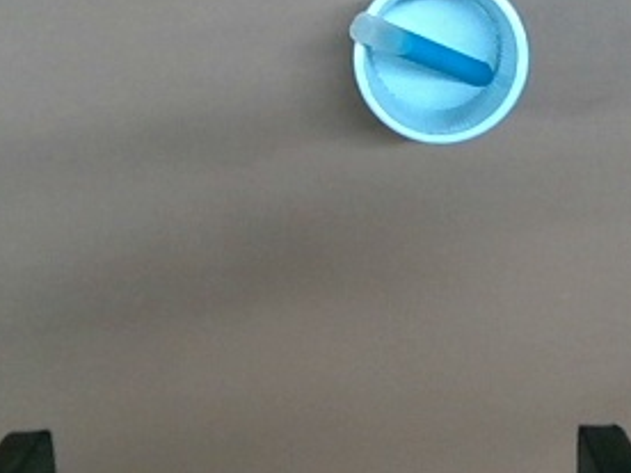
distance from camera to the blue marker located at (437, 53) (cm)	50.9
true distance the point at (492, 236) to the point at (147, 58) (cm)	24.8
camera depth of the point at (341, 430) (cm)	61.8
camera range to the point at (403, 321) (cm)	59.2
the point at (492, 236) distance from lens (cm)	56.9
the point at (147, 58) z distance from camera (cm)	56.1
